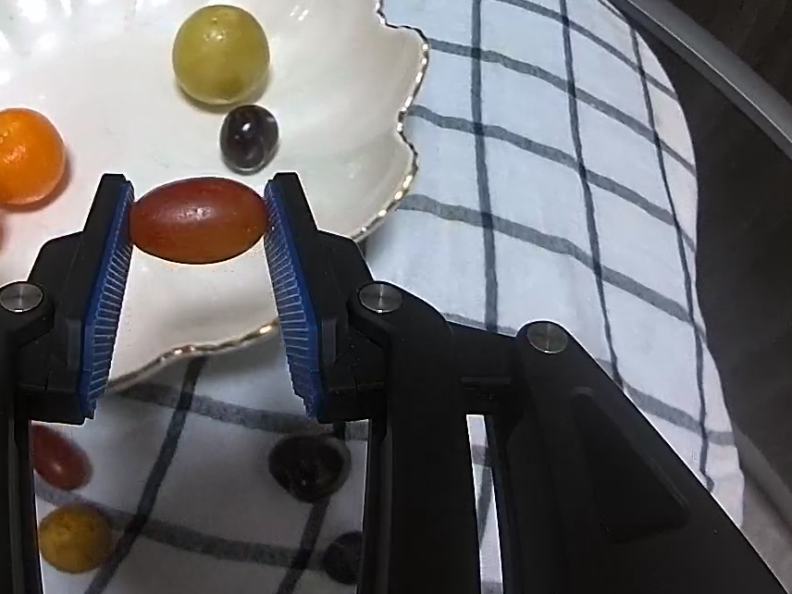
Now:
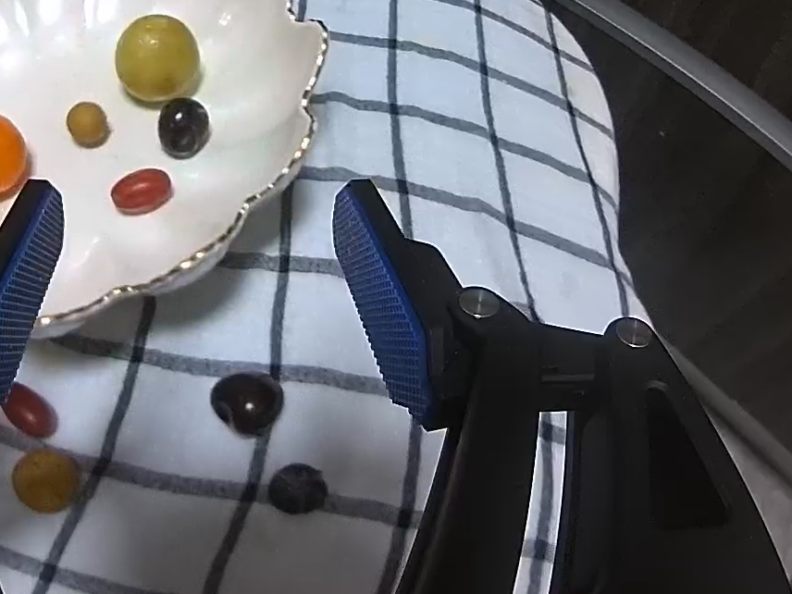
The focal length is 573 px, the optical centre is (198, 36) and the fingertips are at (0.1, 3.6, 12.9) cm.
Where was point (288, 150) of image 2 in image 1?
[383, 184]
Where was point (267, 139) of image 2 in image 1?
[349, 160]
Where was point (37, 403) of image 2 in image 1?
[68, 452]
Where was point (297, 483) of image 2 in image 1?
[352, 551]
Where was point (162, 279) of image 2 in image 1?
[233, 344]
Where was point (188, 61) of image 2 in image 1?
[257, 61]
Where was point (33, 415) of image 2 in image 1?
[62, 466]
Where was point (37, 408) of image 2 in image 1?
[67, 458]
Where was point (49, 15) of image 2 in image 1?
out of view
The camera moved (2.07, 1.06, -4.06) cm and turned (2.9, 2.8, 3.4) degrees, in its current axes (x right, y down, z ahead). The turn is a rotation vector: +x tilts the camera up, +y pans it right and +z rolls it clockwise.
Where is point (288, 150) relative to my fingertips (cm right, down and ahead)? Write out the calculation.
In image 1: (383, 184)
Lens distortion: too large to triangulate
Depth: about 22.5 cm
Right of the camera = (x - centre x) * depth / focal length = (288 - 198) * 22.5 / 573 = 3.5 cm
Down from the camera = (y - centre y) * depth / focal length = (150 - 36) * 22.5 / 573 = 4.5 cm
Offset = (right, down, depth) - fingertips = (3.5, 4.5, 22.5) - (0.1, 3.6, 12.9) = (3.4, 0.9, 9.6) cm
Between the fingers? no
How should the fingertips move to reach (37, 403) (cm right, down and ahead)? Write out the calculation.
In image 1: (68, 452)
Lens distortion: too large to triangulate
Depth: about 19.0 cm
Right of the camera: about -6.5 cm
Down from the camera: about 14.9 cm
Offset = (right, down, depth) - fingertips = (-6.5, 14.9, 19.0) - (0.1, 3.6, 12.9) = (-6.6, 11.3, 6.1) cm
Between the fingers? no
